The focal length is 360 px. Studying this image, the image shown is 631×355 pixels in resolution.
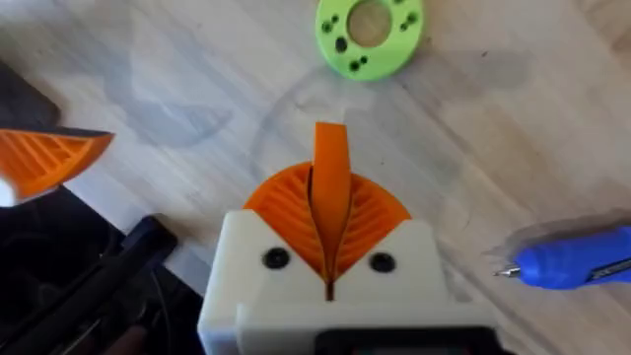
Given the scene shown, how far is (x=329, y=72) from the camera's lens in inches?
12.98

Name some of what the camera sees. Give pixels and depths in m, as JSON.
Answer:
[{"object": "blue screwdriver", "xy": [577, 260], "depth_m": 0.320}, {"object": "lime-green disc", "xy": [370, 35], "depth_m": 0.312}]

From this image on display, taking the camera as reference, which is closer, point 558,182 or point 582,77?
point 582,77

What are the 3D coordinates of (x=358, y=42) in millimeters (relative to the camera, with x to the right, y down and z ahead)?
(33, -113, 315)

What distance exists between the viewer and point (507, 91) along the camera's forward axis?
319 mm

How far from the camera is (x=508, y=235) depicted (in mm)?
361

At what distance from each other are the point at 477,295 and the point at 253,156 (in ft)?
0.911

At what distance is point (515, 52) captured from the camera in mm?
309

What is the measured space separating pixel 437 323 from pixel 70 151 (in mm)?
196

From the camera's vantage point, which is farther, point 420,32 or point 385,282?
point 420,32

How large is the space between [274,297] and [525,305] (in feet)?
1.174

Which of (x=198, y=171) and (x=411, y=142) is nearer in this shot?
(x=411, y=142)

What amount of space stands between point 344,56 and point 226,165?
6.31 inches

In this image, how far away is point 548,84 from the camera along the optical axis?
314 millimetres

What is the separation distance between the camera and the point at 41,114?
14.28 inches

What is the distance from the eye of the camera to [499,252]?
1.207 feet

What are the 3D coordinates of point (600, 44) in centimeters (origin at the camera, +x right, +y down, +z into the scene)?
(23.3, -10.6, 30.0)

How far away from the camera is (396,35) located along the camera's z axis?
0.296 metres
